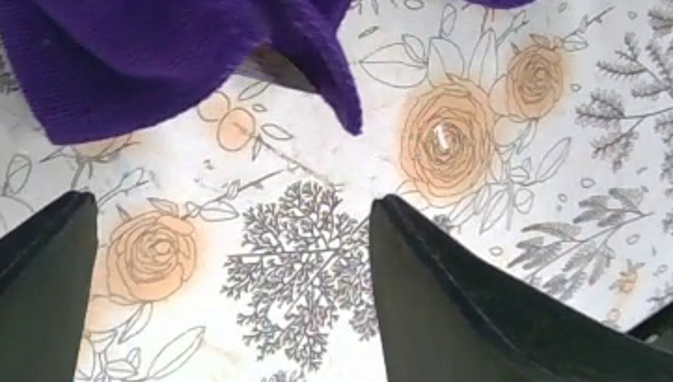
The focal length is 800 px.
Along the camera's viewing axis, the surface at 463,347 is 9.1 cm out.
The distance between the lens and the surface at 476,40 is 26.8 cm.
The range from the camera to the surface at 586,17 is 29.3 cm.
